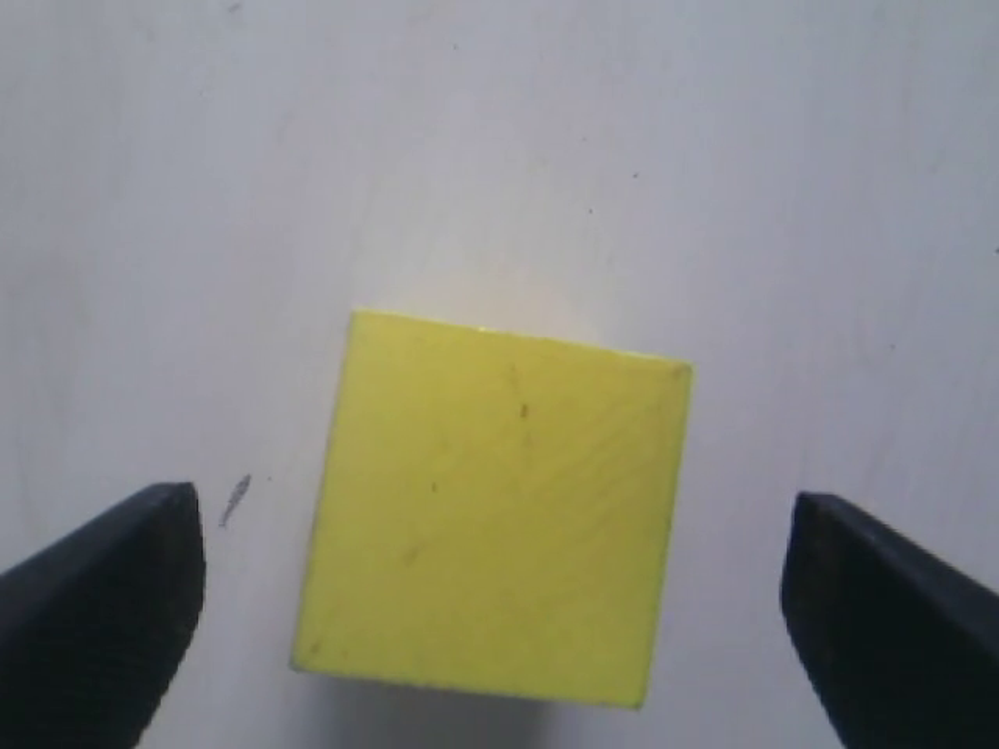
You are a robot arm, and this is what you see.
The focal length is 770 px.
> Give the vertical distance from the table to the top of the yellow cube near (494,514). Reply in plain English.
Its top is 6.4 centimetres up.
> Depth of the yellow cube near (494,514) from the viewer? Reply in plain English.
12.5 centimetres, roughly.
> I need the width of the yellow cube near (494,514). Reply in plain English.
Looks like 5.7 centimetres.
